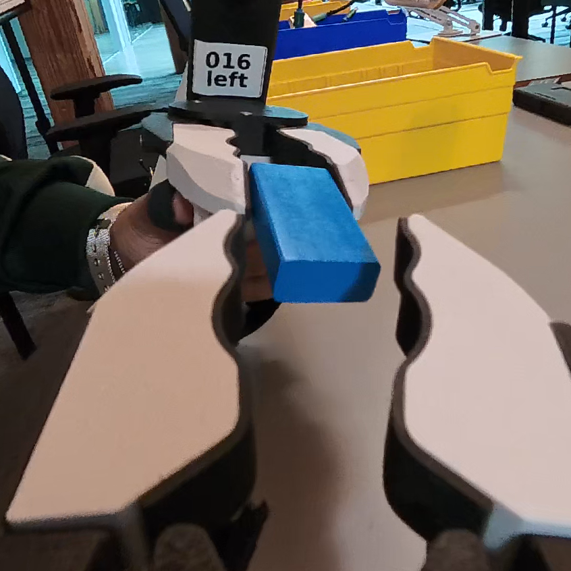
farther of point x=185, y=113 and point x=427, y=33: point x=427, y=33
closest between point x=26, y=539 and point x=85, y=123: point x=26, y=539
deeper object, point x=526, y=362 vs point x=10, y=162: point x=10, y=162
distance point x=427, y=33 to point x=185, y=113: 133.4 centimetres
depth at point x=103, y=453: 7.4 centimetres
